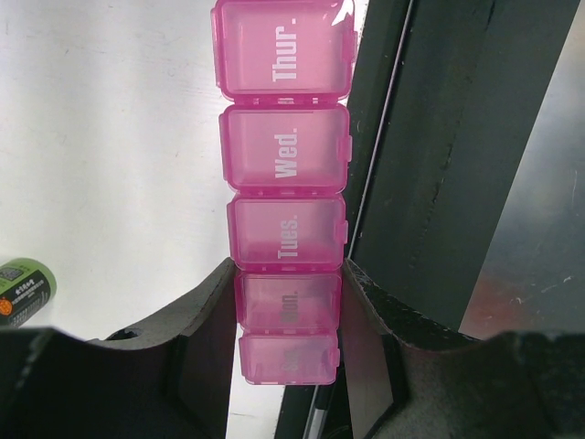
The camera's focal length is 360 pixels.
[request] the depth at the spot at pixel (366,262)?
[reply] 0.342 metres
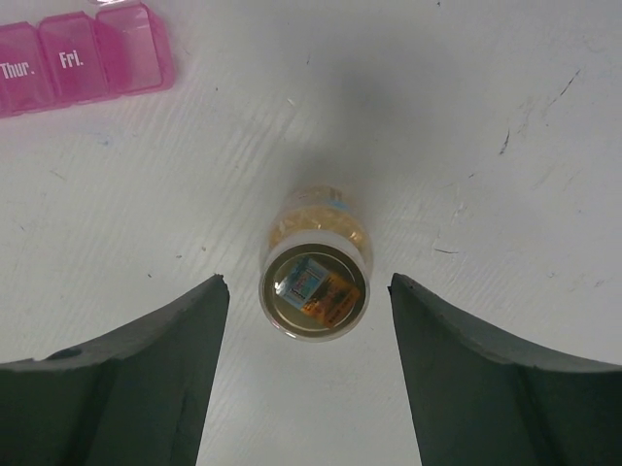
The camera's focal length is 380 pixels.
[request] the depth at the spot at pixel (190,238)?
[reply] 0.229 metres
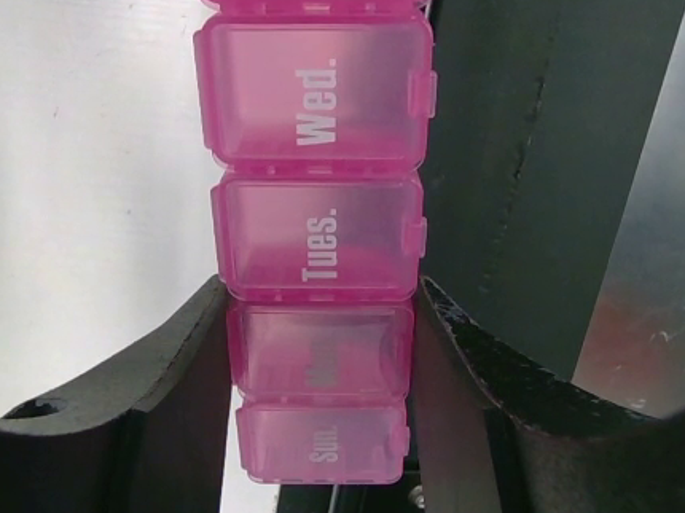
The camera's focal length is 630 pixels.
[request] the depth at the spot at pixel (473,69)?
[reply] 0.306 metres
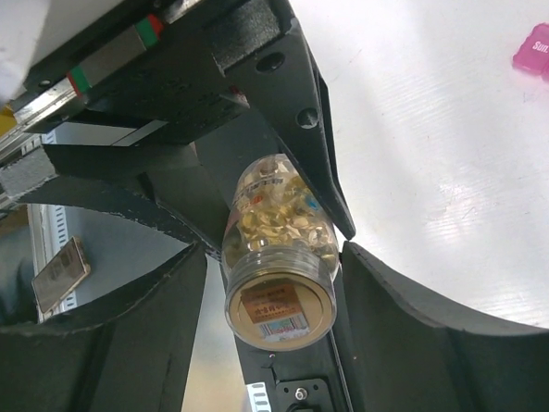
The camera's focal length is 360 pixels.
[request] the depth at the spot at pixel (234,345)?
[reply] 0.482 metres
